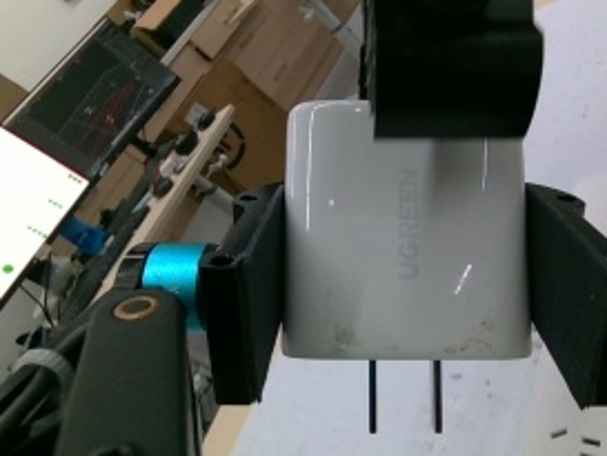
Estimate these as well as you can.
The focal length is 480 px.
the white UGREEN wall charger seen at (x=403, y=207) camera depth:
3 inches
